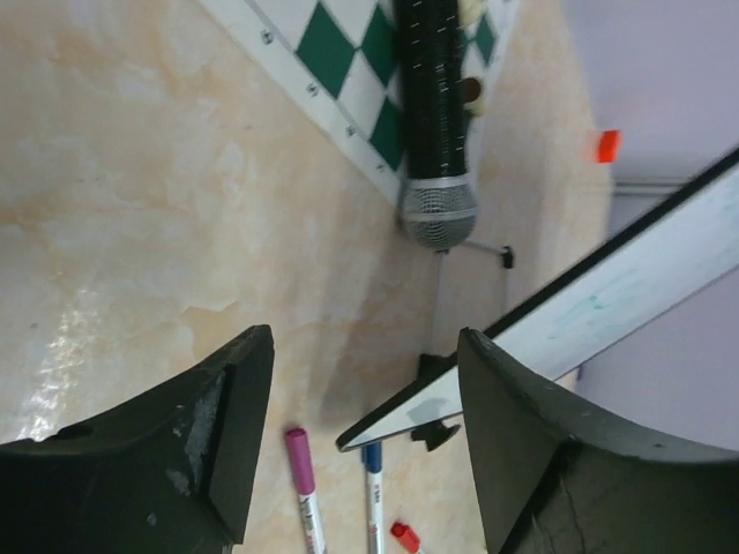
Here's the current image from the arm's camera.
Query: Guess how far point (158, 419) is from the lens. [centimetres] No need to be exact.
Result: 8 centimeters.
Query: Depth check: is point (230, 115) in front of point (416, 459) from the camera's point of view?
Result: Yes.
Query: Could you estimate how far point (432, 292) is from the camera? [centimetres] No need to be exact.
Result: 40 centimeters.
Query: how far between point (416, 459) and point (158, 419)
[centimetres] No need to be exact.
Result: 36 centimeters.
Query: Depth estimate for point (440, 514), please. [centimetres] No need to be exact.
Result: 47 centimeters.
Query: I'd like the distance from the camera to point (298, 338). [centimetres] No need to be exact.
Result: 28 centimeters.
